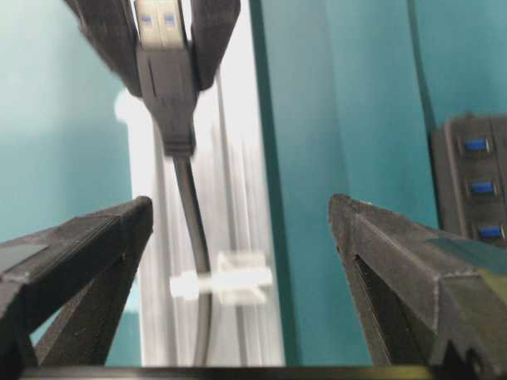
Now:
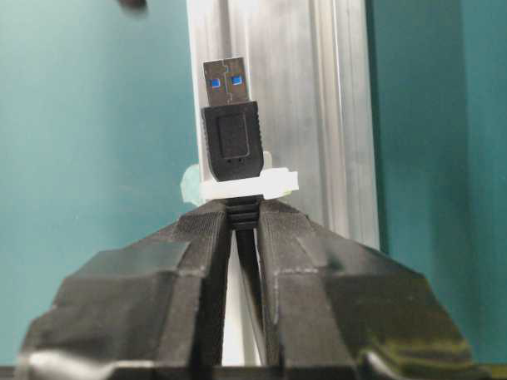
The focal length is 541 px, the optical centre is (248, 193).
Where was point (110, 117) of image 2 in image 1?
[58, 54]
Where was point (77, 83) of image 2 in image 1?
[34, 30]
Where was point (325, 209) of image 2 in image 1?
[223, 118]
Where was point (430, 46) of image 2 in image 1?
[298, 7]
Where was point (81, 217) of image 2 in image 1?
[31, 128]
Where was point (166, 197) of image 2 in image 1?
[100, 113]
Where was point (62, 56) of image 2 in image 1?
[25, 12]
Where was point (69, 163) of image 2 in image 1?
[24, 88]
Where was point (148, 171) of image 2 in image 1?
[87, 94]
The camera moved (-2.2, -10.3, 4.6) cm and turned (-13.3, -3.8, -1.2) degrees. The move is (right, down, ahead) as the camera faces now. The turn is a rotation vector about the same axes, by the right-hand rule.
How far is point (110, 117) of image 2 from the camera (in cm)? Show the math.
In image 1: (58, 54)
Lens distortion: small
With the camera's turn undone = (58, 54) rotated by (13.3, 3.8, 1.2) degrees = (86, -90)
Disparity in y = -90 - 117 = -207 px
Pixels from centre = -90 - 193 = -283 px
Depth = (focal length × move down - pixels from centre × move ahead) / disparity = (541 × (-10.3) - (-283) × 4.6) / (-207) = (-5572.3 - (-1301.8)) / (-207) = -4270.5 / (-207) = 20.6 cm
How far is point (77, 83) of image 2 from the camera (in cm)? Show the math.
In image 1: (34, 30)
Lens distortion: small
With the camera's turn undone = (34, 30) rotated by (13.3, 3.8, 1.2) degrees = (60, -119)
Disparity in y = -119 - 83 = -202 px
Pixels from centre = -119 - 193 = -312 px
Depth = (focal length × move down - pixels from centre × move ahead) / disparity = (541 × (-10.3) - (-312) × 4.6) / (-202) = (-5572.3 - (-1435.2)) / (-202) = -4137.1 / (-202) = 20.5 cm
